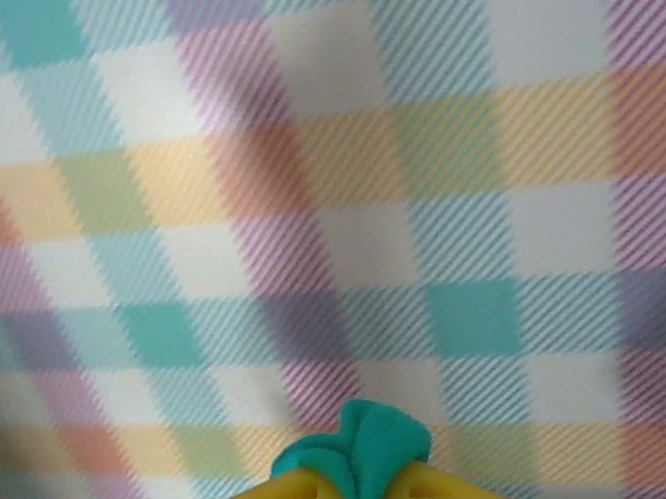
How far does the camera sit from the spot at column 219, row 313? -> 67.6 centimeters
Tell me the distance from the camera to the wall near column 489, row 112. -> 50.9 centimeters
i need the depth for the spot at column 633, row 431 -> 61.3 centimeters
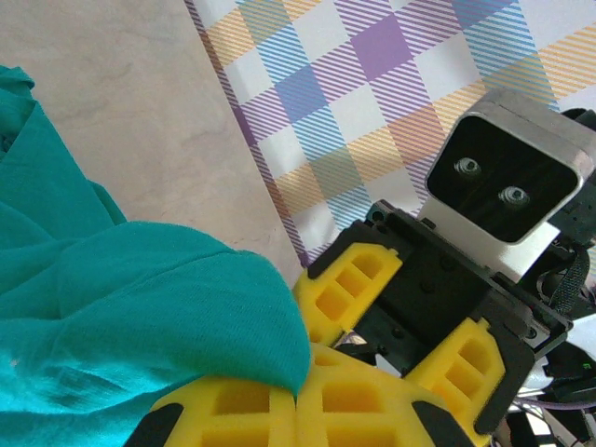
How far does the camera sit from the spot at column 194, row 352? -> 7.2 centimeters
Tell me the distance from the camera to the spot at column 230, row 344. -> 7.2 centimeters
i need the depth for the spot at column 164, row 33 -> 60.1 centimeters
